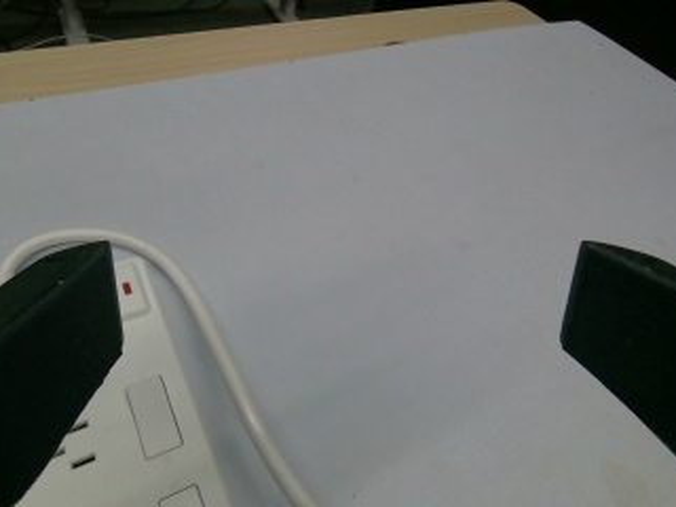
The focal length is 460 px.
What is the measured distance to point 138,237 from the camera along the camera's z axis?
9.60 inches

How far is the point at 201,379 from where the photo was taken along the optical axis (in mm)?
204

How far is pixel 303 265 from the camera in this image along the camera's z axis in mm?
255

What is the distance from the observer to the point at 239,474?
0.608ft

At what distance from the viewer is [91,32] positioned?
1399 mm

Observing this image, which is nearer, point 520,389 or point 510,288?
point 520,389

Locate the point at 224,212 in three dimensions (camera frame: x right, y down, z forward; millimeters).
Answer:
(-66, -24, 266)

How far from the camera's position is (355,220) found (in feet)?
0.927

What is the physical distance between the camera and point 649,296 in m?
0.077

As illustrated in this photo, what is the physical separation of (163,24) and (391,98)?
1.449 meters

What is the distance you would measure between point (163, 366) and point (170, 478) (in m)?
0.042

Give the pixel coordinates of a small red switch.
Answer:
(125, 288)

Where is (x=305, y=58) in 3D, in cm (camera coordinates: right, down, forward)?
(-3.0, -17.7, 41.3)

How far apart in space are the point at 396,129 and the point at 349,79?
67 mm

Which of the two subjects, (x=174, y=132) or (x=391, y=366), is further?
(x=174, y=132)

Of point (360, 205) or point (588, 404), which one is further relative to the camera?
point (360, 205)

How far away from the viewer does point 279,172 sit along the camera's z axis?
295mm

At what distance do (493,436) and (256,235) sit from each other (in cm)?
15.8
